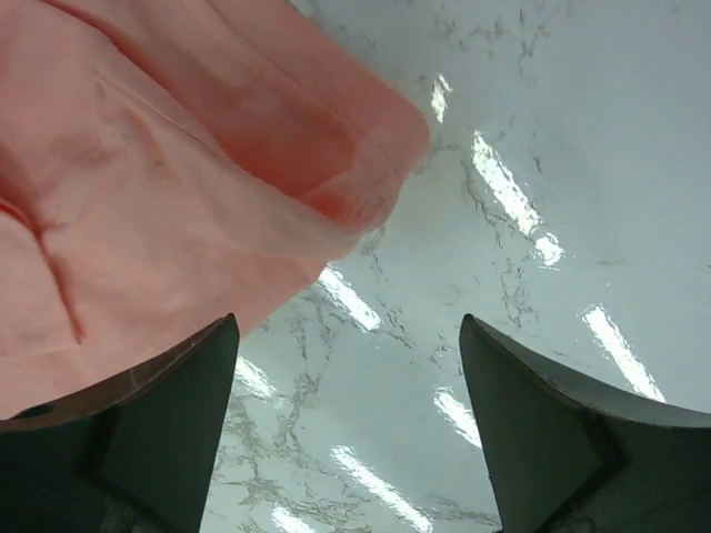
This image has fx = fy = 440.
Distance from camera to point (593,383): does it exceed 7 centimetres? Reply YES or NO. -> YES
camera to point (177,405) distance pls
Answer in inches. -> Point (177,405) sits about 3.8 inches away.
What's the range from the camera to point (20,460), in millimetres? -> It's 52 millimetres away.
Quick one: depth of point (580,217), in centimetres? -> Its depth is about 17.7 centimetres.
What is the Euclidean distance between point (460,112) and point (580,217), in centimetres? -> They're about 6.6 centimetres apart.
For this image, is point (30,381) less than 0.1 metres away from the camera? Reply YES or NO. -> NO
